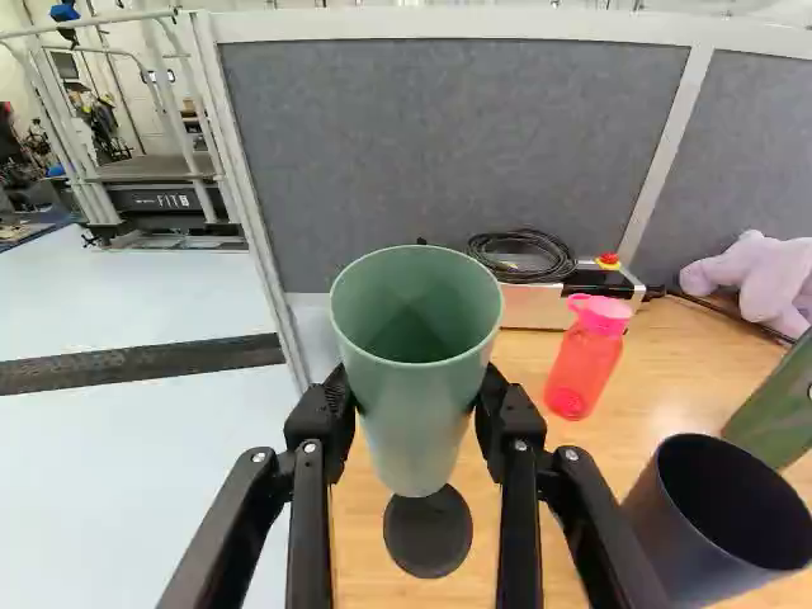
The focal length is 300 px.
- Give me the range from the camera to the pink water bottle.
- 350 millimetres
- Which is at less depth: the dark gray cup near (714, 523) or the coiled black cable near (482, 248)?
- the dark gray cup
